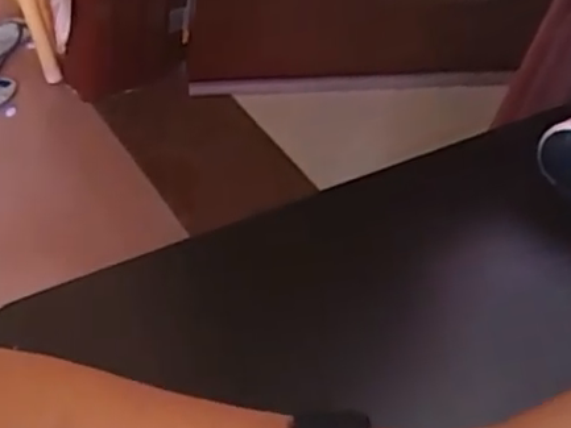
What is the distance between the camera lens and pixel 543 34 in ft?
2.074

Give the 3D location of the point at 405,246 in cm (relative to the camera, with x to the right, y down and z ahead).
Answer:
(7.5, 2.0, 52.1)

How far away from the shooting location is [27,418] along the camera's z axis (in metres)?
0.268

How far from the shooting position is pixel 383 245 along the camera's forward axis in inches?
20.47

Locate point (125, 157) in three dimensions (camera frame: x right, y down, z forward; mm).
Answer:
(-338, -120, 1590)

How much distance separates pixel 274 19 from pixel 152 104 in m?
0.368

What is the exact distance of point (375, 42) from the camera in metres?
1.750

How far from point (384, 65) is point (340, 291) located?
1324 mm

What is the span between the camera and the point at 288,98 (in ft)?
5.868

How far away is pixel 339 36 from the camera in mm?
1737

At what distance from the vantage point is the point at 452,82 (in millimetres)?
1804

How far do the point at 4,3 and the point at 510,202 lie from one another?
66.20 inches

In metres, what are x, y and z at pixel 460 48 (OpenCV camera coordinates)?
(0.379, -0.370, 1.761)

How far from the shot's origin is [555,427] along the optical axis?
263mm

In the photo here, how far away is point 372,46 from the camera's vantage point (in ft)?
5.765
